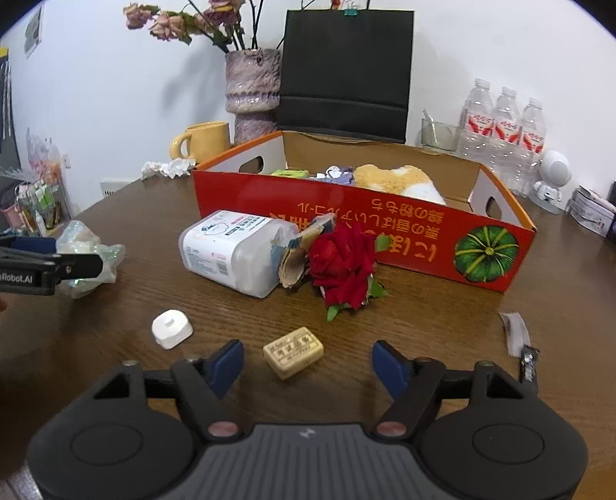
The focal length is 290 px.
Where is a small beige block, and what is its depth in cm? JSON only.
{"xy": [293, 352], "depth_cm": 16.9}
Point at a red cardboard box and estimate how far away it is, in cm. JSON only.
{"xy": [404, 234], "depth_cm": 23.2}
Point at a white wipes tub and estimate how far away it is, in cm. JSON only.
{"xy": [234, 252], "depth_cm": 19.9}
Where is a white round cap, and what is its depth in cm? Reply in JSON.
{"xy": [172, 329], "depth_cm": 18.2}
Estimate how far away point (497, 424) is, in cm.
5.0
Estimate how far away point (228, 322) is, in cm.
20.2
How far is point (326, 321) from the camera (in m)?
0.21
